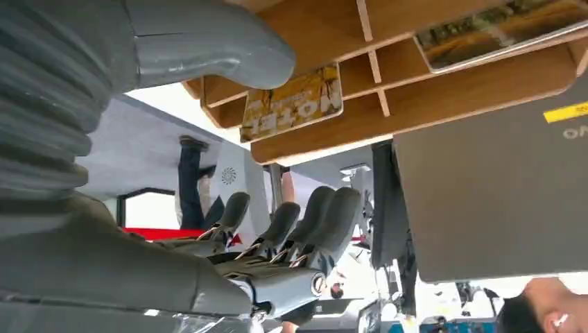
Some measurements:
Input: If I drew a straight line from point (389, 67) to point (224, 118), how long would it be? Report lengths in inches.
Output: 4.0
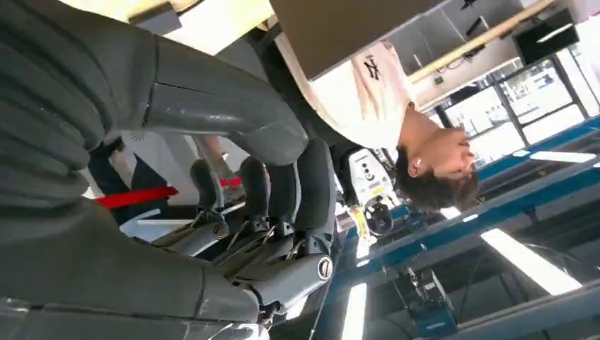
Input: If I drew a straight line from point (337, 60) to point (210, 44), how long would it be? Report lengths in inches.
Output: 13.9
